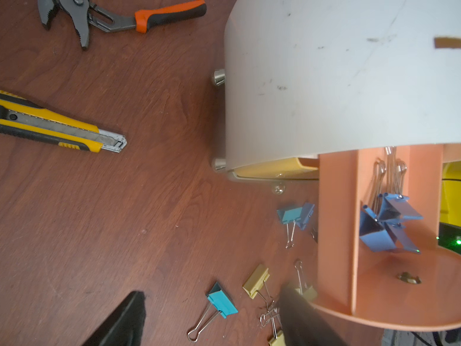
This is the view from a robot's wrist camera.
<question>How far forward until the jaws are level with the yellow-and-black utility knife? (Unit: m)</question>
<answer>0.136</answer>
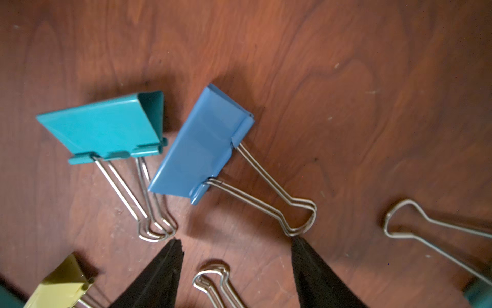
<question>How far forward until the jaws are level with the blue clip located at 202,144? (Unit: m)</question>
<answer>0.005</answer>
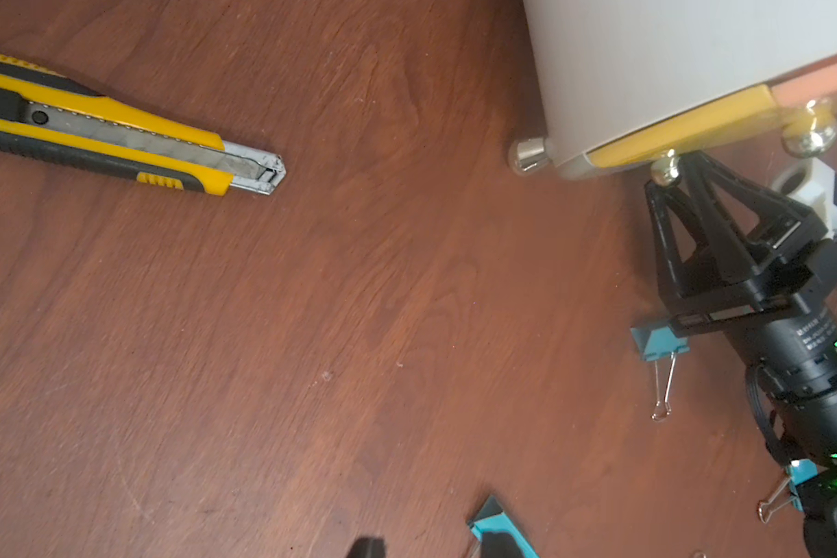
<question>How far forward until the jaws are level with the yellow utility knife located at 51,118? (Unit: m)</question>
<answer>0.145</answer>
